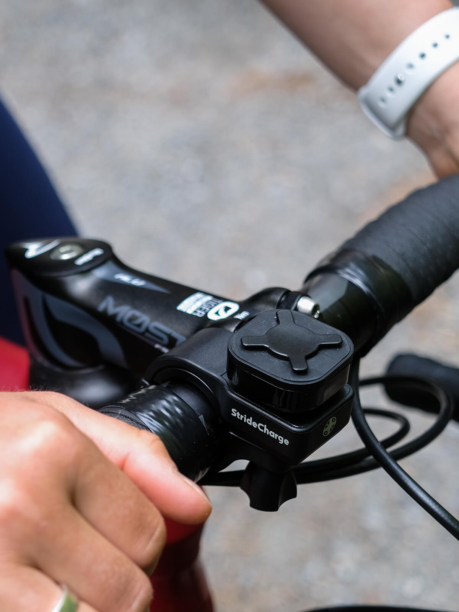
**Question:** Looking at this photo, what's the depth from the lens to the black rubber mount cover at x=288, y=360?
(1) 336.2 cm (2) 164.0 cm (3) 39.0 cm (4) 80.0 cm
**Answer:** 3

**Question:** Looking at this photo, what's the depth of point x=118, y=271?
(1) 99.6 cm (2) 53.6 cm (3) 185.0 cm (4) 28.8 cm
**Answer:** 2

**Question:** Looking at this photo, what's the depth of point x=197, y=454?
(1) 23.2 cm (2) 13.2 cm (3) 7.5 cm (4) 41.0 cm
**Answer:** 4

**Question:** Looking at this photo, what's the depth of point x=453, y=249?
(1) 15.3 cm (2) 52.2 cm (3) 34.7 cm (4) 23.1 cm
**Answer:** 2

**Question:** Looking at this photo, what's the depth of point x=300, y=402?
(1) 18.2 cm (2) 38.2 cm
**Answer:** 2

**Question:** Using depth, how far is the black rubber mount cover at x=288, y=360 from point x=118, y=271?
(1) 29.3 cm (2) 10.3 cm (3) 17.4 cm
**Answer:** 3

